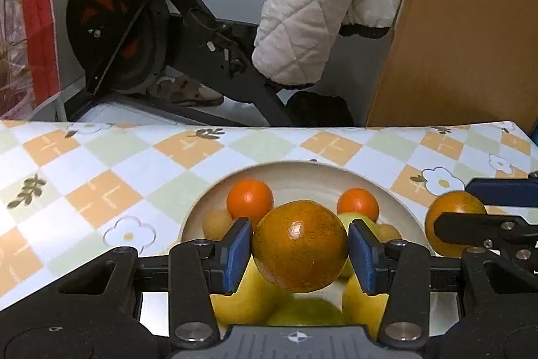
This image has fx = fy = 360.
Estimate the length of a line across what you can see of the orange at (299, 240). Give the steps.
True span ≈ 4.0 cm
Opposite edges: (299, 200), (299, 293)
Span in the image = 293 − 200 = 93 px
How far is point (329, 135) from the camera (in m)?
0.422
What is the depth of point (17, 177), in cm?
27.1
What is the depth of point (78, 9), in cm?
100.5
